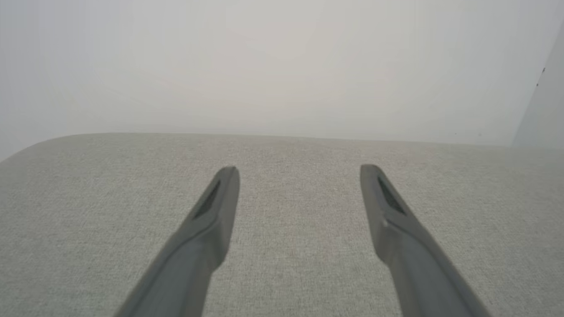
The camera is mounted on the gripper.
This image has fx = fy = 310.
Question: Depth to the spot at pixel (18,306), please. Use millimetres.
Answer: Approx. 244mm.

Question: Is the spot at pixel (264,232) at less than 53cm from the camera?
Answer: Yes.

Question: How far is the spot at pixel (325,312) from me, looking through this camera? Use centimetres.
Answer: Approx. 24.1cm.

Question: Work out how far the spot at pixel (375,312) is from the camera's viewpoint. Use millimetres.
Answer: Approx. 241mm.

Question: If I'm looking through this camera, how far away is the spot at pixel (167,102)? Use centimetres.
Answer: Approx. 62.3cm.

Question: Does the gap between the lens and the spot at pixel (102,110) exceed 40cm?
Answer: Yes.

